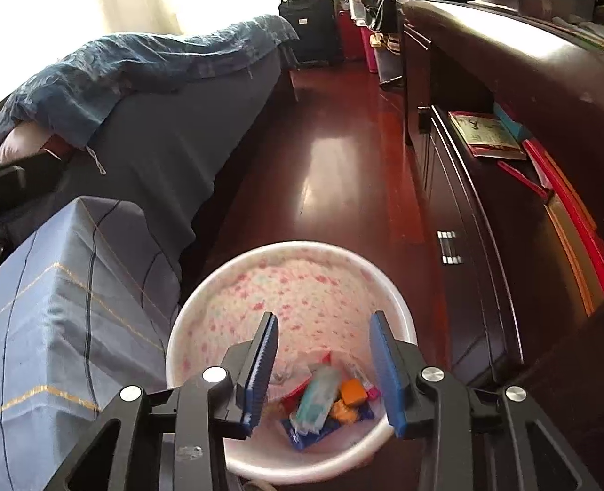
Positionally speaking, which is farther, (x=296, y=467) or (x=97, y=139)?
(x=97, y=139)

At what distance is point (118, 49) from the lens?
0.44 metres

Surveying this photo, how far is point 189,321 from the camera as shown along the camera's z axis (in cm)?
26.3

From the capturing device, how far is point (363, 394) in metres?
0.36

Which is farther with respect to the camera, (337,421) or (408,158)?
(408,158)

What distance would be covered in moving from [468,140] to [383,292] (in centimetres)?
39.2

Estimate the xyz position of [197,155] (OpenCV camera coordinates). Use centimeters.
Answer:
(-32.2, -27.2, 81.2)

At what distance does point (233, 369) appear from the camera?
0.08 m

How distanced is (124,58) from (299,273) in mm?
615

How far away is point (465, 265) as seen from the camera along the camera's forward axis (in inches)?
16.70

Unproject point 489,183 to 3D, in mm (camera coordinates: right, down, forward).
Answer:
(297, -99, 380)

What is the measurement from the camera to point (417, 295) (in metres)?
0.68

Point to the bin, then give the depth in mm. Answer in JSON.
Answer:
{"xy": [213, 297], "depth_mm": 286}

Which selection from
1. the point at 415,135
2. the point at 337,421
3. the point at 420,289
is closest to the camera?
the point at 337,421

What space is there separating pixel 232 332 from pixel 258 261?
0.314ft

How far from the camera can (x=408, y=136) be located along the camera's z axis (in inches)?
41.87

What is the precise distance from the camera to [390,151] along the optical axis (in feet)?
3.65

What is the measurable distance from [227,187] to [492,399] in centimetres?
110.3
